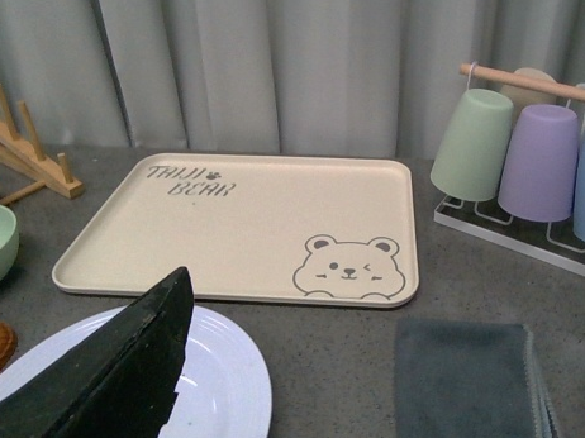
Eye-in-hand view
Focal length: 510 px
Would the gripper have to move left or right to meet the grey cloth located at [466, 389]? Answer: Right, I think.
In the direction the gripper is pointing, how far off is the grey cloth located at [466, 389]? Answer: Close to 0.188 m.
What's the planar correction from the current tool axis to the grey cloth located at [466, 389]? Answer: Move the gripper 0.086 m to the right and 0.293 m down.
